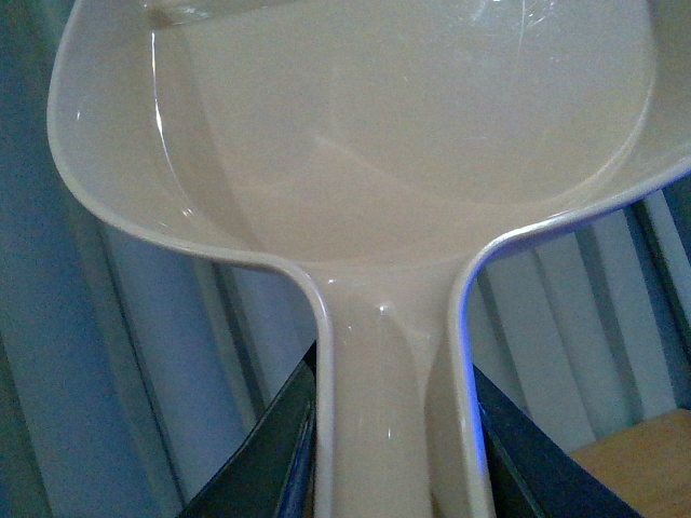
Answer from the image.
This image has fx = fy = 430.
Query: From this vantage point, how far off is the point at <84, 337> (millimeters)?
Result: Approximately 564 mm.
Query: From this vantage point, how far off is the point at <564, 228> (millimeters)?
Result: Approximately 84 mm.
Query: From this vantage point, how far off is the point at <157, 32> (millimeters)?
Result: Approximately 200 mm.
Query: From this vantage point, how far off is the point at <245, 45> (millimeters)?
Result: Approximately 196 mm.
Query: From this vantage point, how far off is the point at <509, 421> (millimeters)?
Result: Approximately 73 mm.
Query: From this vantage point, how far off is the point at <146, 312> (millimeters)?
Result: Approximately 578 mm.
